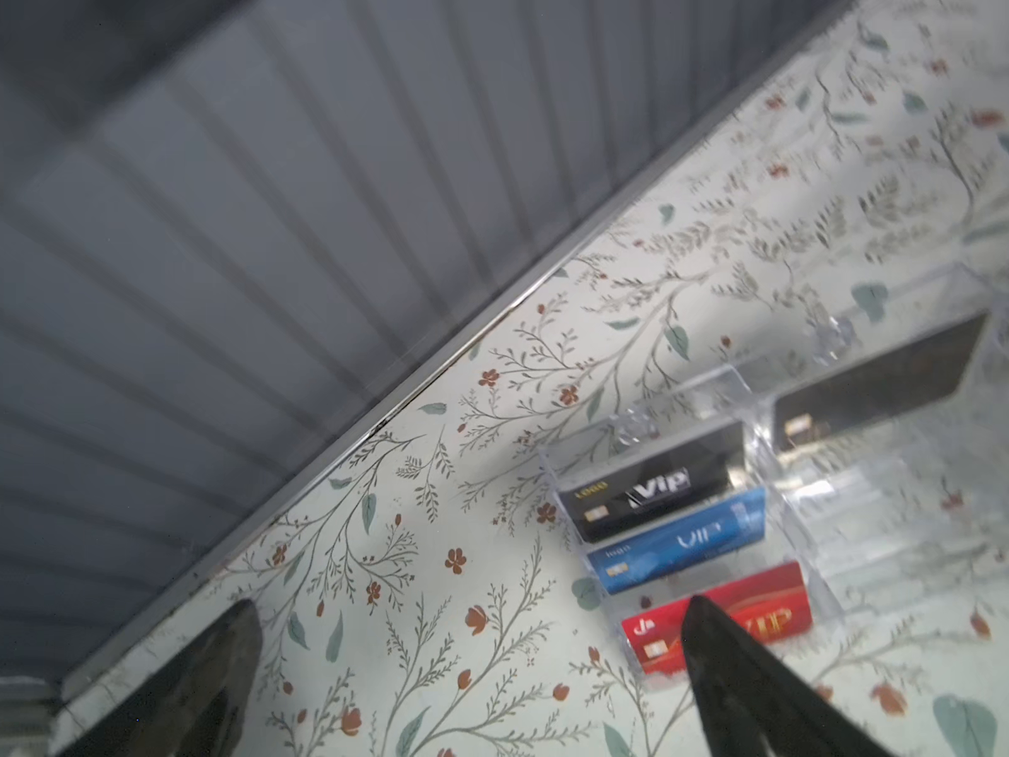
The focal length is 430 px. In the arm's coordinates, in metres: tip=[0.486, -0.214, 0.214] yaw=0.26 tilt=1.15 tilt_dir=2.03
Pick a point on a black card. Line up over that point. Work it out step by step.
Black card: pixel (680, 477)
Spot straight below the gripper: (612, 677)
Gap right in the image ≈ 0.058 m
Gap up in the image ≈ 0.069 m
Image right, in the arm's axes = (cos(yaw), sin(yaw)) = (cos(0.26), sin(0.26)) = (0.966, 0.257)
Image up, in the arm's axes = (-sin(yaw), cos(yaw)) = (-0.257, 0.966)
Move = gap right * image right + gap up * image up = 0.058 * (0.966, 0.257) + 0.069 * (-0.257, 0.966) = (0.038, 0.082) m
Goal = tip + move = (0.486, -0.214) + (0.038, 0.082) = (0.524, -0.132) m
Distance to move = sqrt(0.038^2 + 0.082^2) = 0.090 m
Lined up already (within 0.02 m)? 0.090 >= 0.02, so no
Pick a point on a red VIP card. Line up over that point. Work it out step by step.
Red VIP card: pixel (764, 600)
Spot straight below the gripper: (612, 677)
Gap right in the image ≈ 0.082 m
Gap up in the image ≈ 0.025 m
Image right, in the arm's axes = (cos(yaw), sin(yaw)) = (cos(0.26), sin(0.26)) = (0.966, 0.257)
Image up, in the arm's axes = (-sin(yaw), cos(yaw)) = (-0.257, 0.966)
Move = gap right * image right + gap up * image up = 0.082 * (0.966, 0.257) + 0.025 * (-0.257, 0.966) = (0.073, 0.045) m
Goal = tip + move = (0.486, -0.214) + (0.073, 0.045) = (0.559, -0.169) m
Distance to move = sqrt(0.073^2 + 0.045^2) = 0.086 m
Lined up already (within 0.02 m)? 0.086 >= 0.02, so no
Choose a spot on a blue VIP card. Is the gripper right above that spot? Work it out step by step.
Blue VIP card: pixel (726, 527)
Spot straight below the gripper: (612, 677)
Gap right in the image ≈ 0.074 m
Gap up in the image ≈ 0.052 m
Image right, in the arm's axes = (cos(yaw), sin(yaw)) = (cos(0.26), sin(0.26)) = (0.966, 0.257)
Image up, in the arm's axes = (-sin(yaw), cos(yaw)) = (-0.257, 0.966)
Move = gap right * image right + gap up * image up = 0.074 * (0.966, 0.257) + 0.052 * (-0.257, 0.966) = (0.058, 0.069) m
Goal = tip + move = (0.486, -0.214) + (0.058, 0.069) = (0.544, -0.145) m
Distance to move = sqrt(0.058^2 + 0.069^2) = 0.090 m
Lined up (within 0.02 m)? 0.090 >= 0.02, so no
